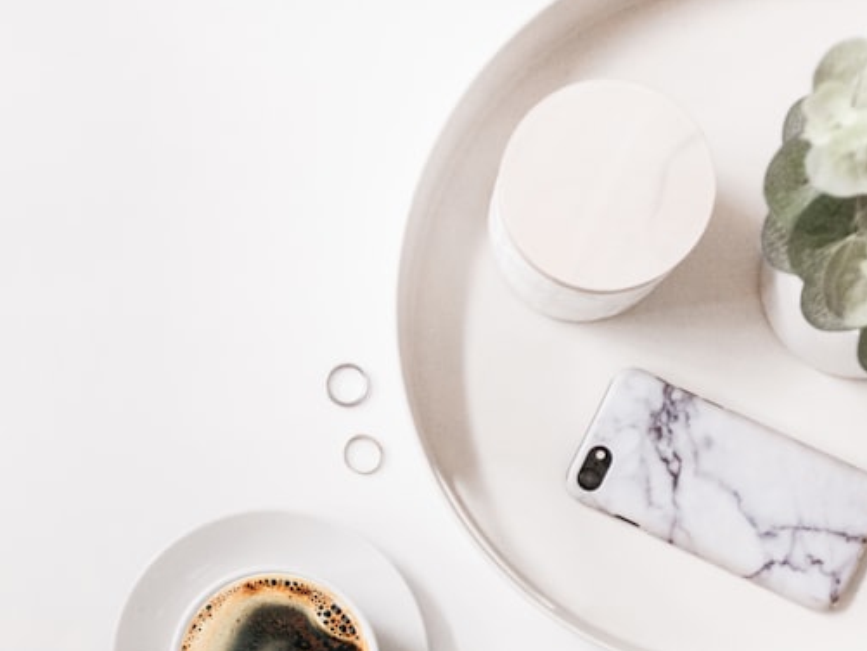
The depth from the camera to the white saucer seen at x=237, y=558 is 83.0 cm.
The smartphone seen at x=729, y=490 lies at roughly 78.6 cm from the camera.
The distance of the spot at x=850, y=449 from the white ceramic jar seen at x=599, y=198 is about 16.4 cm.
